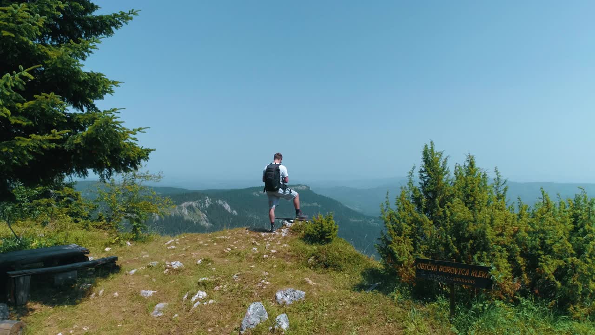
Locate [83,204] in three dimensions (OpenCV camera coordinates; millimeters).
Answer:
(-9259, 1622, 13031)

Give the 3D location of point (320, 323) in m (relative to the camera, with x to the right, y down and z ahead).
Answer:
(0.40, 2.77, 5.35)

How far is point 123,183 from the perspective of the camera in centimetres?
1298

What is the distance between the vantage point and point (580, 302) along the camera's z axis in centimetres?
489

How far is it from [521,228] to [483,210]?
0.68m

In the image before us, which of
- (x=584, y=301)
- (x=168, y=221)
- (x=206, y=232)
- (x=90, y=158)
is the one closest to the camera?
(x=584, y=301)

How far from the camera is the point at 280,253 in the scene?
9273mm

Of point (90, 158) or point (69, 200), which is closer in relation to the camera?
point (90, 158)

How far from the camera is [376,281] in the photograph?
23.5 ft

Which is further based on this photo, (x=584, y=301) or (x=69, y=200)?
(x=69, y=200)

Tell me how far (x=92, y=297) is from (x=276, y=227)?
21.5 ft

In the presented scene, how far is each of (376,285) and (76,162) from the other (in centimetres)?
692

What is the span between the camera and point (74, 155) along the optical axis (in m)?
5.99

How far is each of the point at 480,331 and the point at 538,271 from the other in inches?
66.5

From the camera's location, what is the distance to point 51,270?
6535 mm

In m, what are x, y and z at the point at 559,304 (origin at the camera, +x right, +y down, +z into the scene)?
(4.45, 2.31, 5.10)

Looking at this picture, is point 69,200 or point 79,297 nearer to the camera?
point 79,297

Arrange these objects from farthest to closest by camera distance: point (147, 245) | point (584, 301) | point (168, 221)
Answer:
point (168, 221) > point (147, 245) > point (584, 301)

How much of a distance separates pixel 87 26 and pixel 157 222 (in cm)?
1129

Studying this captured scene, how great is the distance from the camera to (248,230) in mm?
12102

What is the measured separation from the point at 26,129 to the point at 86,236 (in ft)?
21.7

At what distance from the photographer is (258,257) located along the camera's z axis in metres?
8.99

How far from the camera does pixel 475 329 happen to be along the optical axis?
15.4 ft
